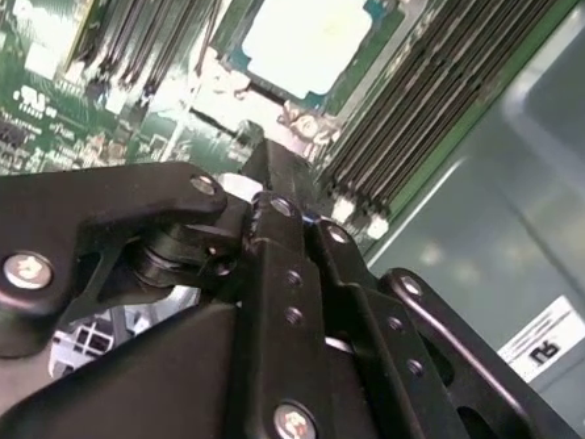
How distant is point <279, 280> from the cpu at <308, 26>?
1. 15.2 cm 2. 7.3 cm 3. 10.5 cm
1
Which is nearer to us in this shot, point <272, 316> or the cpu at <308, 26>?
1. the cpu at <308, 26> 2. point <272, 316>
2
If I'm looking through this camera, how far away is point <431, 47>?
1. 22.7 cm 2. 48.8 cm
1
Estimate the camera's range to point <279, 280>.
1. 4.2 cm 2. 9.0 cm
2
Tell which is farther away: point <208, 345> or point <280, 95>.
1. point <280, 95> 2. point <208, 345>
1
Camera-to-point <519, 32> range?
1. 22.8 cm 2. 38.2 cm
1
